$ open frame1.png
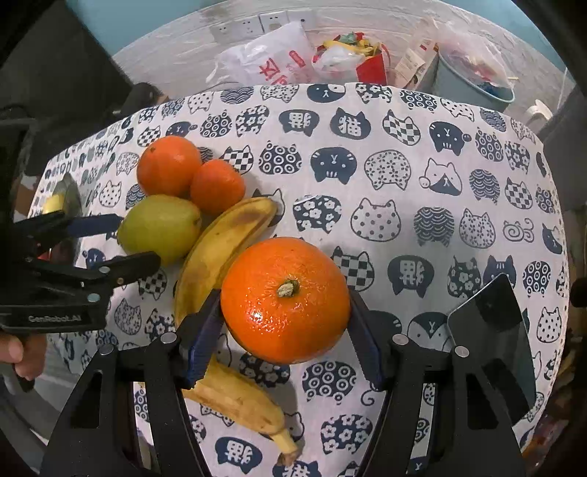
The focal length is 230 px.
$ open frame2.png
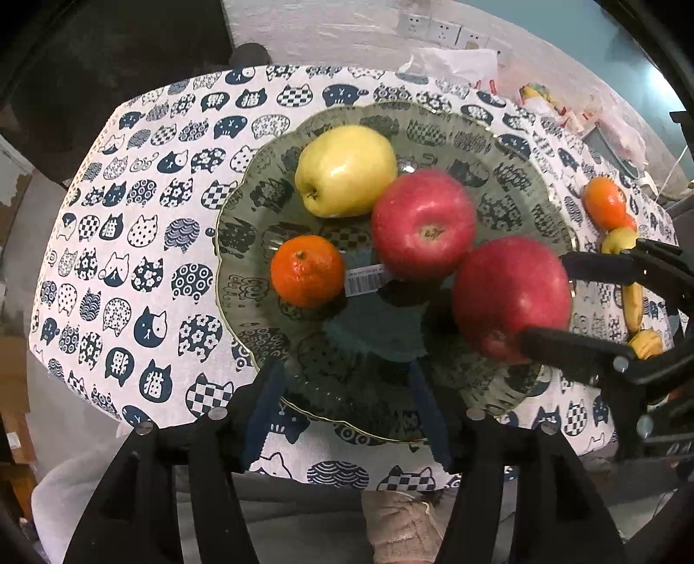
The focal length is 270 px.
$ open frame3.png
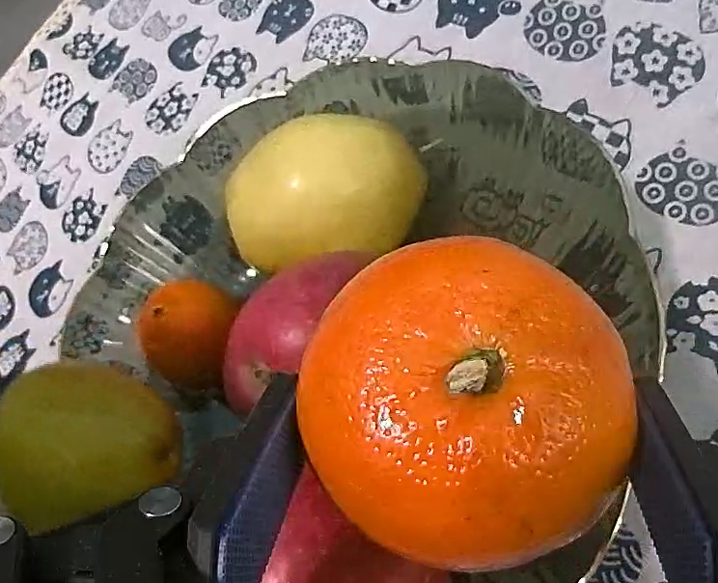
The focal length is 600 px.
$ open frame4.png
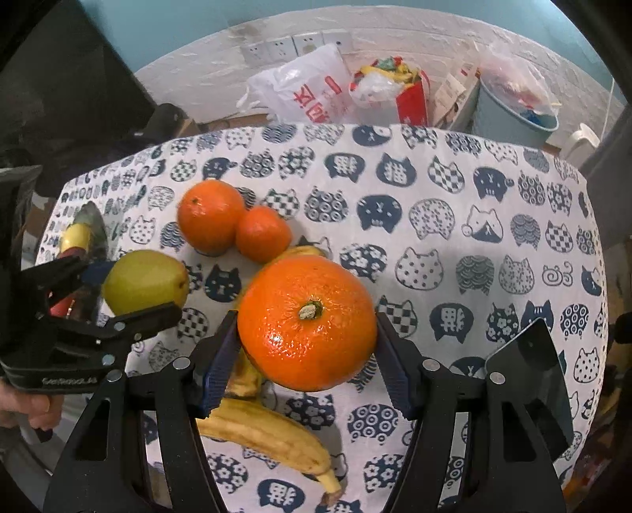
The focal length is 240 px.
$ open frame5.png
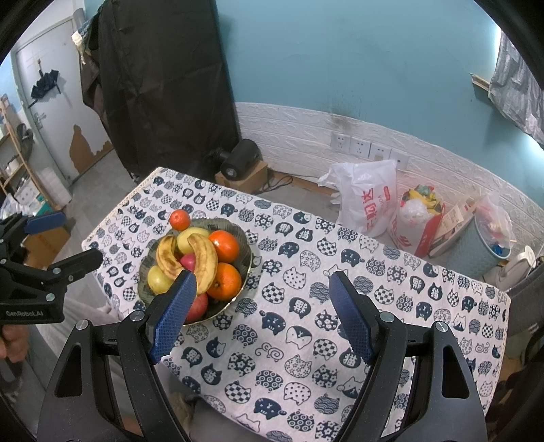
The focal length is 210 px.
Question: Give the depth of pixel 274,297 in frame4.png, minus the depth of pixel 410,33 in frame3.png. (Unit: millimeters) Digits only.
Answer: -197

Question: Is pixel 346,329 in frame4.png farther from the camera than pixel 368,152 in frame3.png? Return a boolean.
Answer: False

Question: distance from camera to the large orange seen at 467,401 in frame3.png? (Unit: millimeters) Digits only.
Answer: 86

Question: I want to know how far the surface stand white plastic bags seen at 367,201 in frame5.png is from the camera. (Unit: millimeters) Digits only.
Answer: 713

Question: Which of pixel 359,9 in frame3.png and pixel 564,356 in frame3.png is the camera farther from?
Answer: pixel 359,9 in frame3.png

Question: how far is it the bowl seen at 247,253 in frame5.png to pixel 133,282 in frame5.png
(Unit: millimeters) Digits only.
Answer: 276

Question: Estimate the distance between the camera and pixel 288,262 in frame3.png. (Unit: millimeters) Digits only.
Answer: 227

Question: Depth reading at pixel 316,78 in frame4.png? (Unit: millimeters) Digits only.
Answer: 514

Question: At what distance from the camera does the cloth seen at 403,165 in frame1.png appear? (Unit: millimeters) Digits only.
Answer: 170

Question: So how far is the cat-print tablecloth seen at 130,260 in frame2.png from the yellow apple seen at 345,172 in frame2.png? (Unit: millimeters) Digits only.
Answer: 217

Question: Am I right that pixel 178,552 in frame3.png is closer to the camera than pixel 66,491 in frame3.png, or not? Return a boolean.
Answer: True

